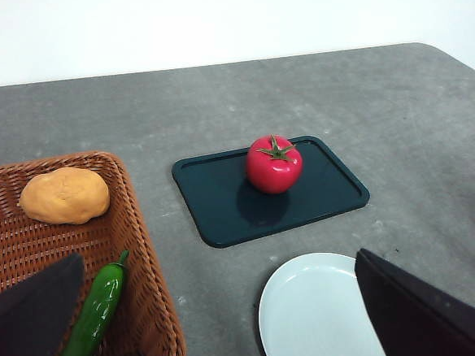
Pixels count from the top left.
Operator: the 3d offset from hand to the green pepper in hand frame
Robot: Estimate: 11.4 centimetres left, 17.0 centimetres down and 17.3 centimetres forward.
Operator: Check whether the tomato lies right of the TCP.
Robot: yes
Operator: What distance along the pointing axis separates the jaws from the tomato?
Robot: Roughly 36.4 centimetres.
